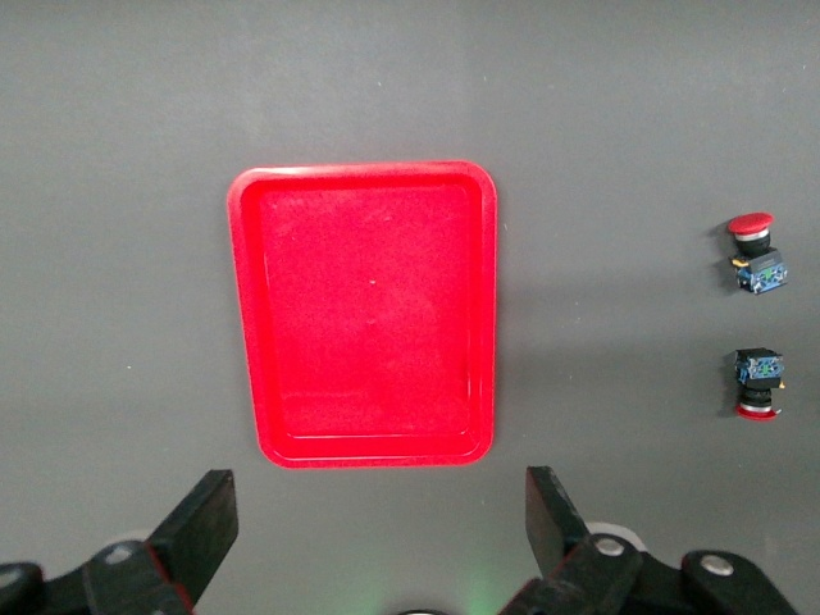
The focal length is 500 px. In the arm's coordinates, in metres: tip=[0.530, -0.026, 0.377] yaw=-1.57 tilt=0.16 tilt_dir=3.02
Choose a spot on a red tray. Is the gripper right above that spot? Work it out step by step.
Red tray: pixel (365, 262)
Where the gripper would land: (410, 284)
Offset right in the picture ~ -0.047 m
Offset up in the picture ~ 0.026 m
Picture right, in the arm's axes = (cos(yaw), sin(yaw)) = (cos(-1.57), sin(-1.57)) = (0.001, -1.000)
Picture up, in the arm's axes = (-sin(yaw), cos(yaw)) = (1.000, 0.001)
Move = offset right * picture right + offset up * picture up = -0.047 * (0.001, -1.000) + 0.026 * (1.000, 0.001) = (0.026, 0.047) m
Goal = tip + move = (0.530, -0.026) + (0.026, 0.047) = (0.556, 0.021) m
Length of the move = sqrt(0.026**2 + 0.047**2) = 0.054 m
Lined up (within 0.02 m)? 0.054 >= 0.02, so no
